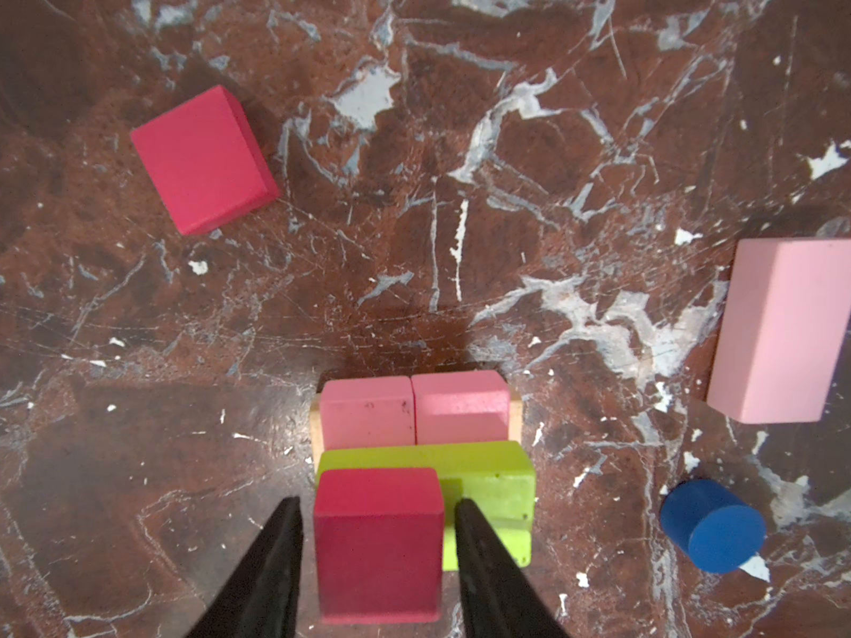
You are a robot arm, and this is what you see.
After the pink bar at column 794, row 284 and the cube at column 198, row 149 trade places, the pink bar ends up on which side of where it started in the image, right or left?
A: right
B: left
=> B
After rotating the image a quarter turn to the right, would the pink bar sit above or below the cube at column 198, row 149?
A: below
B: above
=> A
